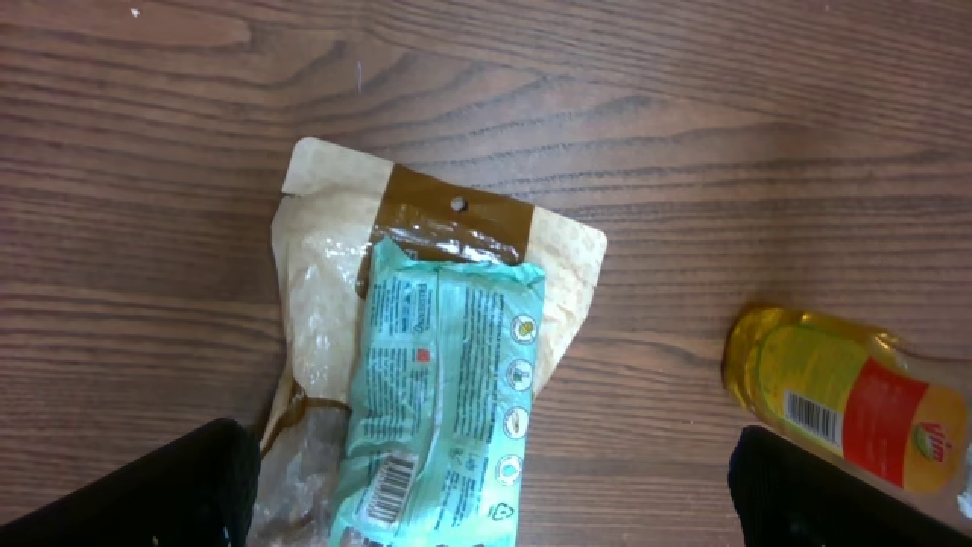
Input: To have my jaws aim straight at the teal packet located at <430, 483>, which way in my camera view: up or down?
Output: Down
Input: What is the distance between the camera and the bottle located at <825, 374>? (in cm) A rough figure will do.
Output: 22 cm
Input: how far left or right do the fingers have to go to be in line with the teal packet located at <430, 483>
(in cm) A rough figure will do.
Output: 2 cm left
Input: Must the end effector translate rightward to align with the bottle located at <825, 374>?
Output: Yes
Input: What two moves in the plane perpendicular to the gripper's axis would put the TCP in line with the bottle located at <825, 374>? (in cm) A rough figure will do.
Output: 15 cm right, 7 cm down
